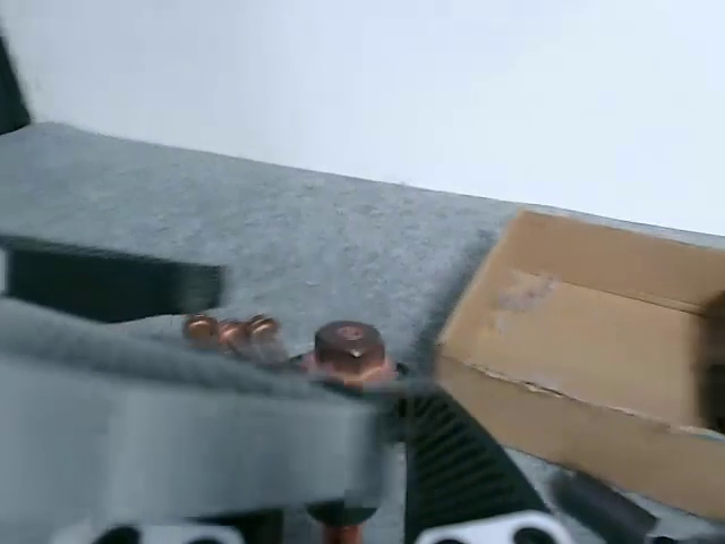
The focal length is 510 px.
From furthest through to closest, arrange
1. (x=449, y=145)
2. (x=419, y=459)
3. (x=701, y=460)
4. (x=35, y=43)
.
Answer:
(x=35, y=43) > (x=449, y=145) > (x=701, y=460) > (x=419, y=459)

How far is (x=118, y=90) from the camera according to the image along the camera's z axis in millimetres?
598

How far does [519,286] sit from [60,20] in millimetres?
591

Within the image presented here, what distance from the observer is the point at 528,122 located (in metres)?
0.433

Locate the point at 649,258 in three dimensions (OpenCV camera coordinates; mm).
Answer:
(175, -9, 328)

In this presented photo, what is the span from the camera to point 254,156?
1.855 feet

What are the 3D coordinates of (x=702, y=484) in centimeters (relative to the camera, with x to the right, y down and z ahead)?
(13.5, 8.8, 21.1)

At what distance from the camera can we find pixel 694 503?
0.717ft

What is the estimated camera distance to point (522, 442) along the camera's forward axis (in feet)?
0.799

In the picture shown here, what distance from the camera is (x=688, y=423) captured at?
10.29 inches

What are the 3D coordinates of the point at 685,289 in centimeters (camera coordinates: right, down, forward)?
(19.8, 1.1, 32.7)

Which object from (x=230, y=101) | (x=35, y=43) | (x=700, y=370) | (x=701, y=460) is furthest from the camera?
(x=35, y=43)

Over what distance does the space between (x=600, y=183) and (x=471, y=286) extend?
225 mm

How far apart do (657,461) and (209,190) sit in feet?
1.545

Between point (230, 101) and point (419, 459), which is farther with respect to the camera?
point (230, 101)

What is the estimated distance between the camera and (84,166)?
62.0cm

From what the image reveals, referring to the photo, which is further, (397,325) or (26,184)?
(26,184)

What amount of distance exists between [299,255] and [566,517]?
0.273 meters

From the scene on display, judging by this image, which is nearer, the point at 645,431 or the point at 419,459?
the point at 419,459

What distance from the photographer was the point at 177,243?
443 mm

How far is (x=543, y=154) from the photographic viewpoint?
44.2 centimetres

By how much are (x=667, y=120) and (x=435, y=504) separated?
1.329 ft

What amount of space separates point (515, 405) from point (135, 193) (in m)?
0.466
